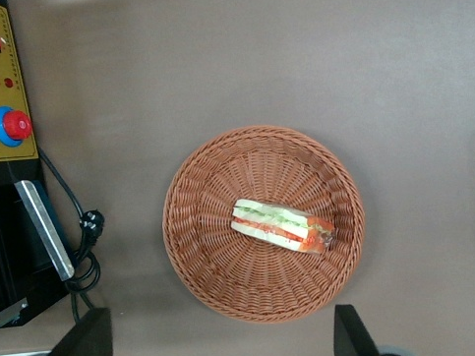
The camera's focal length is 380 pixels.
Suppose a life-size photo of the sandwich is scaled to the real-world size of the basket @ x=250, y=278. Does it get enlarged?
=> yes
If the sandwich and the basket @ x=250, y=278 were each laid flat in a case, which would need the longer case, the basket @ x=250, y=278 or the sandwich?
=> the basket
